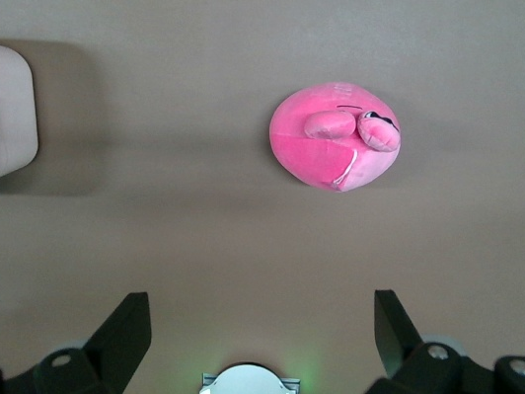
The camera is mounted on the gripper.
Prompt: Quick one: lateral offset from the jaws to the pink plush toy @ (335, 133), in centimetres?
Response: 6.8 cm right

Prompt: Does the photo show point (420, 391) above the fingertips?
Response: no

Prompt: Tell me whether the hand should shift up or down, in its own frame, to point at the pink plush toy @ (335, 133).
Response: up

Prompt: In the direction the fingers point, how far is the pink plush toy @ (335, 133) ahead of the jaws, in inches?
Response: about 11.3 in

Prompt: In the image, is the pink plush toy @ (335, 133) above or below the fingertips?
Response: above

